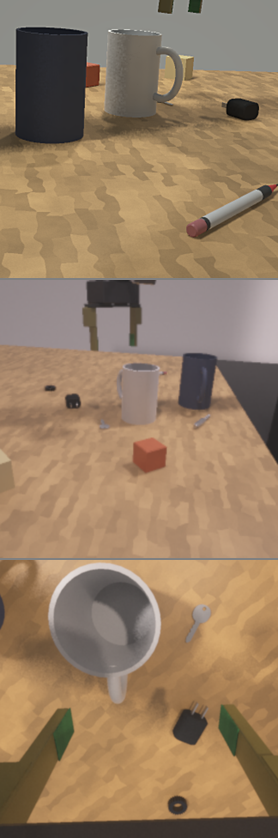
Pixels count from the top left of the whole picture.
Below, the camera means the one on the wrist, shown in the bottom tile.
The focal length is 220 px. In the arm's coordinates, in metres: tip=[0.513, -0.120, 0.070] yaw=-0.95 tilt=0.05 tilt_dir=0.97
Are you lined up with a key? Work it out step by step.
Key: pixel (198, 619)
Spot straight below the gripper: (146, 659)
Gap right in the picture ~ 0.055 m
Gap up in the picture ~ 0.044 m
Picture right, in the arm's axes = (cos(yaw), sin(yaw)) = (cos(-0.95), sin(-0.95)) = (0.582, -0.813)
Picture up, in the arm's axes = (-sin(yaw), cos(yaw)) = (0.813, 0.582)
Move = gap right * picture right + gap up * picture up = 0.055 * (0.582, -0.813) + 0.044 * (0.813, 0.582) = (0.068, -0.019) m
New position = tip + move = (0.513, -0.120) + (0.068, -0.019) = (0.581, -0.139) m
Distance to move = sqrt(0.068**2 + (-0.019)**2) = 0.071 m
Lined up (within 0.02 m)? 0.071 >= 0.02, so no
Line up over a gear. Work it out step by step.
Gear: pixel (179, 809)
Spot straight below the gripper: (146, 659)
Gap right in the picture ~ 0.043 m
Gap up in the picture ~ -0.217 m
Picture right, in the arm's axes = (cos(yaw), sin(yaw)) = (cos(-0.95), sin(-0.95)) = (0.582, -0.813)
Picture up, in the arm's axes = (-sin(yaw), cos(yaw)) = (0.813, 0.582)
Move = gap right * picture right + gap up * picture up = 0.043 * (0.582, -0.813) + (-0.217) * (0.813, 0.582) = (-0.151, -0.161) m
New position = tip + move = (0.513, -0.120) + (-0.151, -0.161) = (0.362, -0.281) m
Distance to move = sqrt((-0.151)**2 + (-0.161)**2) = 0.221 m
Lined up already (within 0.02 m)? 0.221 >= 0.02, so no
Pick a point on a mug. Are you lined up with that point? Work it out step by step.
Mug: pixel (104, 623)
Spot straight below the gripper: (146, 659)
Gap right in the picture ~ -0.043 m
Gap up in the picture ~ 0.042 m
Picture right, in the arm's axes = (cos(yaw), sin(yaw)) = (cos(-0.95), sin(-0.95)) = (0.582, -0.813)
Picture up, in the arm's axes = (-sin(yaw), cos(yaw)) = (0.813, 0.582)
Move = gap right * picture right + gap up * picture up = -0.043 * (0.582, -0.813) + 0.042 * (0.813, 0.582) = (0.009, 0.059) m
New position = tip + move = (0.513, -0.120) + (0.009, 0.059) = (0.522, -0.061) m
Distance to move = sqrt(0.009**2 + 0.059**2) = 0.060 m
Lined up (within 0.02 m)? 0.060 >= 0.02, so no
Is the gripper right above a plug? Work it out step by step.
Plug: pixel (190, 725)
Spot straight below the gripper: (146, 659)
Gap right in the picture ~ 0.049 m
Gap up in the picture ~ -0.071 m
Picture right, in the arm's axes = (cos(yaw), sin(yaw)) = (cos(-0.95), sin(-0.95)) = (0.582, -0.813)
Picture up, in the arm's axes = (-sin(yaw), cos(yaw)) = (0.813, 0.582)
Move = gap right * picture right + gap up * picture up = 0.049 * (0.582, -0.813) + (-0.071) * (0.813, 0.582) = (-0.029, -0.081) m
New position = tip + move = (0.513, -0.120) + (-0.029, -0.081) = (0.484, -0.201) m
Distance to move = sqrt((-0.029)**2 + (-0.081)**2) = 0.086 m
Lined up (within 0.02 m)? 0.086 >= 0.02, so no
